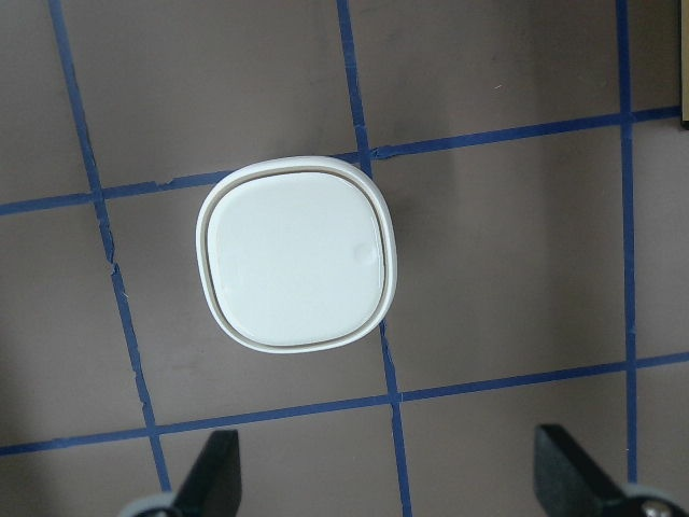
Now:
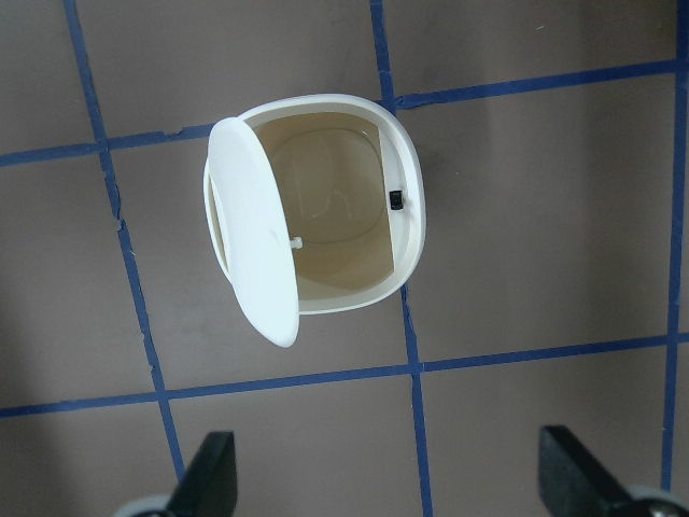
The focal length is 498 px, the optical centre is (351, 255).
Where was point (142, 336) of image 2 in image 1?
[134, 374]
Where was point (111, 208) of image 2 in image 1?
[105, 253]
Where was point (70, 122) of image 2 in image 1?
[67, 174]
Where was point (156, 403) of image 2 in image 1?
[147, 438]
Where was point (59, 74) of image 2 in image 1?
[58, 131]
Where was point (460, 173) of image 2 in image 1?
[431, 217]
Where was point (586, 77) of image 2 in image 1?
[541, 129]
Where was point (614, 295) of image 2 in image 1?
[576, 325]
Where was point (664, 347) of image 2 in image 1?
[624, 372]
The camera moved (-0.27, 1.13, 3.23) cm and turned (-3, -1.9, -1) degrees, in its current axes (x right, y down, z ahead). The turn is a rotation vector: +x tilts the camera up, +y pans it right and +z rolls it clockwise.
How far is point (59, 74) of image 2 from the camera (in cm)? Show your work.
Same point in image 1: (58, 131)
Lens distortion: small
Corrected for the turn = (58, 131) rotated by (3, 1.9, 1) degrees = (78, 101)
Disparity in y = 101 - 74 = 27 px
Pixels from centre = 101 - 255 = -154 px
Depth = (focal length × move down - pixels from centre × move ahead) / disparity = (498 × 1.13 - (-154) × 3.23) / 27 = (562.74 - (-497.42)) / 27 = 1060.16 / 27 = 39.3 cm
